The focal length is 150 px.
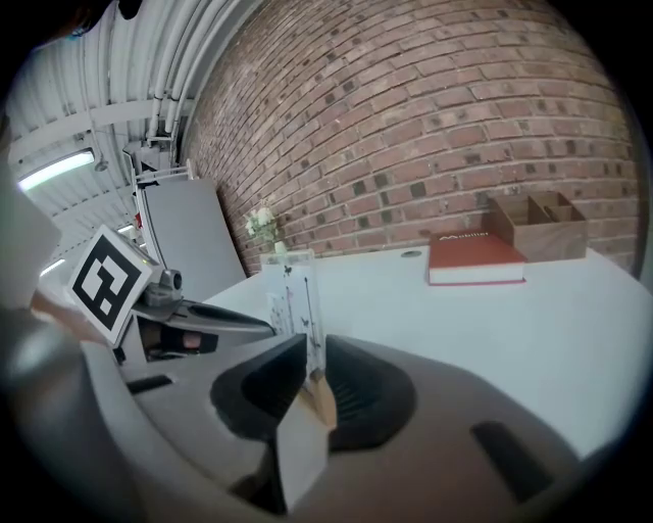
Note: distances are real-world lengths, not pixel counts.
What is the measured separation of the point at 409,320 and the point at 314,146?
24.24 inches

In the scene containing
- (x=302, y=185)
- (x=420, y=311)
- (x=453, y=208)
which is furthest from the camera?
(x=302, y=185)

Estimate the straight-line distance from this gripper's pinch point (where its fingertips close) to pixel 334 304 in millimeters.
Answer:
200

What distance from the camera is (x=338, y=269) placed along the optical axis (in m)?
0.485

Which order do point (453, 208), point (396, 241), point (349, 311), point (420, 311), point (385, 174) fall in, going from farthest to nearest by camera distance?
point (396, 241) > point (385, 174) > point (453, 208) > point (349, 311) > point (420, 311)

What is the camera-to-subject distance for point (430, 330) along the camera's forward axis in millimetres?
158

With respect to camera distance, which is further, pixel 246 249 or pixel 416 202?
pixel 246 249

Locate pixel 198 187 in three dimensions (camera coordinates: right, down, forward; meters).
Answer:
(-0.844, -0.510, 0.851)

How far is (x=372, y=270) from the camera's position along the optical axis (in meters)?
0.388

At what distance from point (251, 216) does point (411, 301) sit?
0.730 metres

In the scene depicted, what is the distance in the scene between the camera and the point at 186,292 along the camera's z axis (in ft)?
2.506

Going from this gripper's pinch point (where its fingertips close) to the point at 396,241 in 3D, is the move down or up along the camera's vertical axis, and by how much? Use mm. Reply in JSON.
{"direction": "up", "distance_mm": 115}

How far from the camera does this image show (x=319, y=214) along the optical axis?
60.7 cm

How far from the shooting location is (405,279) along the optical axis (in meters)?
0.289

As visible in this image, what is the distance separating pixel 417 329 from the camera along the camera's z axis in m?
0.168

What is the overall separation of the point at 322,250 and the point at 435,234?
1.411 ft

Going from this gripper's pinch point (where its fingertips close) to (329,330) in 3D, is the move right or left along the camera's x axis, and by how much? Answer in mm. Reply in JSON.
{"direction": "right", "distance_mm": 22}

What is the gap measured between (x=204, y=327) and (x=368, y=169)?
1.771 feet

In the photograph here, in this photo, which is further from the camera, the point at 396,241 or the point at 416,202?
the point at 396,241

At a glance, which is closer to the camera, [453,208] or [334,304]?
[334,304]

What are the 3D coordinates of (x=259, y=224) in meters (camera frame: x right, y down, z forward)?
(-0.282, -0.171, 0.689)

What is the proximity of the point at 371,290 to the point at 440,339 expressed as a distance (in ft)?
0.547

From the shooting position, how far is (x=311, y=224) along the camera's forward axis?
65.0cm

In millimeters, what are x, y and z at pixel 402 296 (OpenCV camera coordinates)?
(143, 62, 243)

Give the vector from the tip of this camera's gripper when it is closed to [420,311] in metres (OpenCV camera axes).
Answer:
(0.155, 0.021, 0.088)

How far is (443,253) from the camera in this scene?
25.4 centimetres

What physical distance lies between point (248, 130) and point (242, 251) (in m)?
0.837
